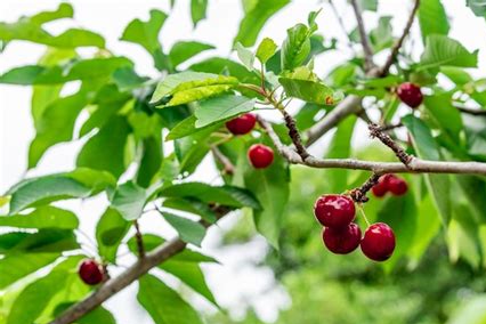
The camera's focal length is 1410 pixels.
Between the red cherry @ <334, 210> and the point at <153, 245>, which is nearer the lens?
The red cherry @ <334, 210>.
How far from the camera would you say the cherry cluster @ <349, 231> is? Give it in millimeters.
752 mm.
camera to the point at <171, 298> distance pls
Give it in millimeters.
989 mm.
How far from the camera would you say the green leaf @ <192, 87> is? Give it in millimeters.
761 mm.
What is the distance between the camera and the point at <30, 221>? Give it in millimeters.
941 mm.
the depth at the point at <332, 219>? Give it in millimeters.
734 mm.
